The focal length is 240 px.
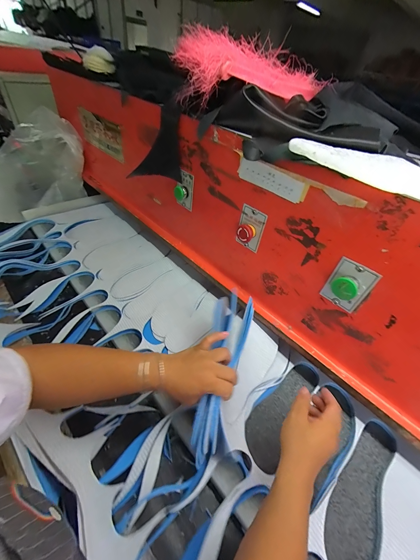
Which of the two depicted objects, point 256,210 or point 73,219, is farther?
point 73,219

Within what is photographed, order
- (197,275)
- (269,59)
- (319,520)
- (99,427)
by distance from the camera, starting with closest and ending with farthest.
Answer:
(319,520)
(99,427)
(269,59)
(197,275)

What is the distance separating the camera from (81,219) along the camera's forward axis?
831 millimetres

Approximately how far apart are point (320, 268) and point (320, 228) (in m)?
0.07

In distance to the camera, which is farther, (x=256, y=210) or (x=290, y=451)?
(x=256, y=210)

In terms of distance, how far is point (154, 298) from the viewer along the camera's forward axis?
24.97 inches

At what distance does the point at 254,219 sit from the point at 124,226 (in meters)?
0.55

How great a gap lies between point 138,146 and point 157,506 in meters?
0.81

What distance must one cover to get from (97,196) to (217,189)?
2.260 ft

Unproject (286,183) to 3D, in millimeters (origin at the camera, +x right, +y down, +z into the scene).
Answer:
(130, -163, 397)

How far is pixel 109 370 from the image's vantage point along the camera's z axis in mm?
349

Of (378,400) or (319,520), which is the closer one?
(319,520)

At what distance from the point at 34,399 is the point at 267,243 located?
0.46m

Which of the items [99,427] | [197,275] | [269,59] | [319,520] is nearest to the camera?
[319,520]

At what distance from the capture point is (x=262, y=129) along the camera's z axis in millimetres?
472

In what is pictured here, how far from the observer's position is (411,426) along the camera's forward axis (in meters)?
0.41

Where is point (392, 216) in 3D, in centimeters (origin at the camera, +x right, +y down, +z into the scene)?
(24.4, -8.6, 31.5)

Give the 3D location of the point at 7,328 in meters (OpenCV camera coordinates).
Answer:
(-0.442, 0.106, 0.515)

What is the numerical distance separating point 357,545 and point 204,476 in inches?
9.90

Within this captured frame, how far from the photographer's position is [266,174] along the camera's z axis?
418 millimetres

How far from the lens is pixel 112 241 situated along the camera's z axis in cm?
78.8

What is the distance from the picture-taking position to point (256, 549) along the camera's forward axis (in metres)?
0.27

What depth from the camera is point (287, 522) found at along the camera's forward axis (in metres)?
0.28
